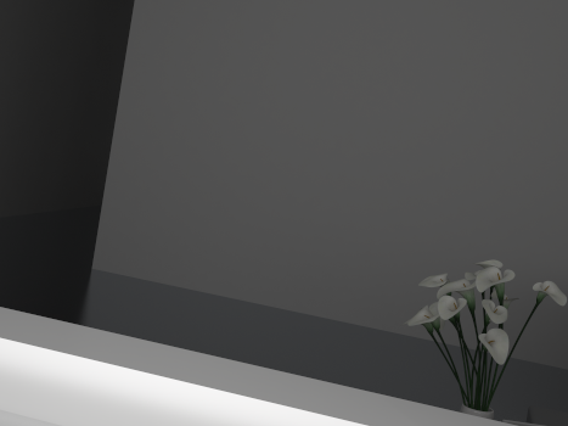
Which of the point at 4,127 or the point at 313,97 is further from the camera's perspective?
the point at 4,127

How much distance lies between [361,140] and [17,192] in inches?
140

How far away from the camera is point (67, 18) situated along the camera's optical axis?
915 cm

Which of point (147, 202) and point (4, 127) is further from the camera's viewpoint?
point (4, 127)

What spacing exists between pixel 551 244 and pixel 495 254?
0.32m

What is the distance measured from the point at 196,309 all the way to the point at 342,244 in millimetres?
1020

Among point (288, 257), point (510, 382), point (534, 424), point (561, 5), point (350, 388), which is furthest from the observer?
point (288, 257)

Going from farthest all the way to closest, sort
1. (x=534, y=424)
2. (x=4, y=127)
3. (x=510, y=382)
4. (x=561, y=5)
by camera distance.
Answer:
(x=4, y=127) > (x=561, y=5) > (x=510, y=382) > (x=534, y=424)

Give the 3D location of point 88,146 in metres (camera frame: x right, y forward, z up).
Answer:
(-1.88, 10.17, 0.63)

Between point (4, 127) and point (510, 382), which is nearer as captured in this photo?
point (510, 382)

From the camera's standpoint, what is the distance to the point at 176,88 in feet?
22.2

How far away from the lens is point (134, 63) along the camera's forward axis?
681cm

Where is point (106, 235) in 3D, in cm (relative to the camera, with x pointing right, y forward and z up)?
(-115, 692, -15)

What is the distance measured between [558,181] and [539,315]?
0.78m

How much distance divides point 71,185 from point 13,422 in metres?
9.24

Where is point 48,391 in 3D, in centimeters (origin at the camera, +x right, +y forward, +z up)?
(-20, 90, -15)

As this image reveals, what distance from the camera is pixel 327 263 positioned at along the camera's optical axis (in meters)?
6.63

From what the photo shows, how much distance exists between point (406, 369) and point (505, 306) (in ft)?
6.64

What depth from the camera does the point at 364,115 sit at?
6537mm

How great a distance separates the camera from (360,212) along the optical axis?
21.6 feet

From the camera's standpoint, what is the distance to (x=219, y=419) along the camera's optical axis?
0.87 metres

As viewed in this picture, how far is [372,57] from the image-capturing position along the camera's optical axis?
21.3 ft

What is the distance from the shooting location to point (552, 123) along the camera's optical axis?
6.32 m
